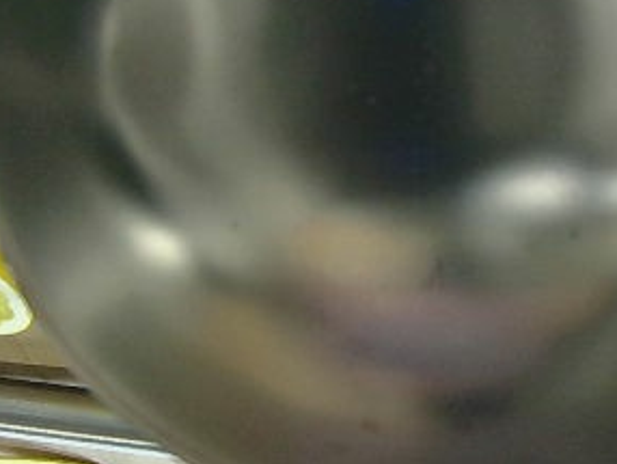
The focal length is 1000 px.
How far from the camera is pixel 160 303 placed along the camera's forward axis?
0.116 meters

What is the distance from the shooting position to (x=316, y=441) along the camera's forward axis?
116mm

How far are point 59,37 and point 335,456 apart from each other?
0.186 ft

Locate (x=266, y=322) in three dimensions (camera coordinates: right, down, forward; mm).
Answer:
(-5, 10, 116)

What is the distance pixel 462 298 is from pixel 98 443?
13.53 inches

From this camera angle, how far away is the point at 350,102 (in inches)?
4.44

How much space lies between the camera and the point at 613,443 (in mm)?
117

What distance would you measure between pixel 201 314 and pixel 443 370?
0.094ft

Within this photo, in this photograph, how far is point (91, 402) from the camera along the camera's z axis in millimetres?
432

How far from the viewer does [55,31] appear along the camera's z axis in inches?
4.34

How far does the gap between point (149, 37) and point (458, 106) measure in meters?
0.036

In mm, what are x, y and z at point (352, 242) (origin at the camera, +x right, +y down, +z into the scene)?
(5, 1, 115)

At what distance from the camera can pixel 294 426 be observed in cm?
11.6

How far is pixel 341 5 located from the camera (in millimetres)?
113

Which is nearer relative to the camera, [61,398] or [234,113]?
[234,113]

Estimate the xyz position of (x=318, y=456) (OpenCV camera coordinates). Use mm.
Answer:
(1, 26, 116)

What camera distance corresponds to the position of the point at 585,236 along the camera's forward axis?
114 mm

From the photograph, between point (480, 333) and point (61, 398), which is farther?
point (61, 398)

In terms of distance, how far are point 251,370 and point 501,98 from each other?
42 millimetres

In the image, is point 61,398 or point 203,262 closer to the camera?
point 203,262
